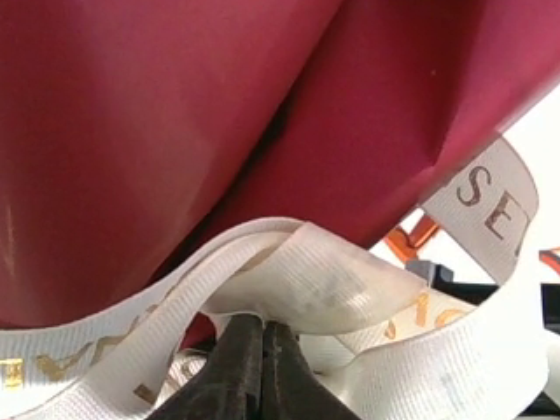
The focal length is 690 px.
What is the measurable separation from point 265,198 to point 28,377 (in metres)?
0.055

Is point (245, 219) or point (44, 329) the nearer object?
point (44, 329)

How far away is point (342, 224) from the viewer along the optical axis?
13.4 cm

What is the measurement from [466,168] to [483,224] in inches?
0.50

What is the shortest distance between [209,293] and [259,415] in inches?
1.24

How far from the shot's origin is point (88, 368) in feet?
0.399

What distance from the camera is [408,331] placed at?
5.36 inches

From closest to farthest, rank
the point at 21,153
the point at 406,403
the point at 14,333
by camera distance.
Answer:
the point at 21,153, the point at 14,333, the point at 406,403

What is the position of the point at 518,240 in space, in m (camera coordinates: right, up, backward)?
(0.051, -0.007, -0.148)

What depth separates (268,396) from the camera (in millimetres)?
98

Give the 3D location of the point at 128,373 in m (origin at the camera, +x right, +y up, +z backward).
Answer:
(-0.028, -0.030, -0.123)

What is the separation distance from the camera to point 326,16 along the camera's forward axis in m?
0.117

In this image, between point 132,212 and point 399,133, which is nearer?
point 132,212

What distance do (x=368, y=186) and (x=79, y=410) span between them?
0.068m

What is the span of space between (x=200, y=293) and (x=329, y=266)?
24 mm

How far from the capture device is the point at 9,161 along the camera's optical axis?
83 mm

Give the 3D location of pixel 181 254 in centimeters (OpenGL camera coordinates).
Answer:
(-1.9, -0.9, -13.1)

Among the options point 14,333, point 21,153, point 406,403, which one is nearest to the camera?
point 21,153

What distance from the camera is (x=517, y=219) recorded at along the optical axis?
0.487ft

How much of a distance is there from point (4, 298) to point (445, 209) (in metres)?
0.092

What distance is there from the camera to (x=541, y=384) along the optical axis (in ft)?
0.467

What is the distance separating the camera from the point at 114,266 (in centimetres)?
10.9
